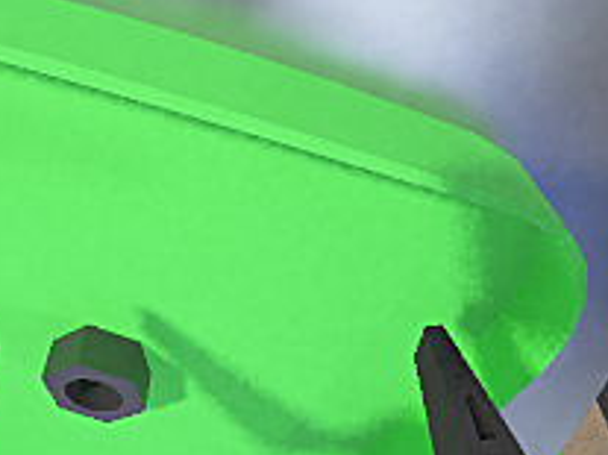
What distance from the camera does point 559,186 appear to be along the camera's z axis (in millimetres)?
147

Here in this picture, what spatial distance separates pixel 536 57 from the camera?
0.120 metres

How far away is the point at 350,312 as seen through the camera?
0.166m

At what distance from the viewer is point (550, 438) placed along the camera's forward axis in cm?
26.6

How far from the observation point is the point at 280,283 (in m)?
0.155

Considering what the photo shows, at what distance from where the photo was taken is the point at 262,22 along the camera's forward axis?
108 mm

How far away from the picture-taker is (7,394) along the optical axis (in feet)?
0.617
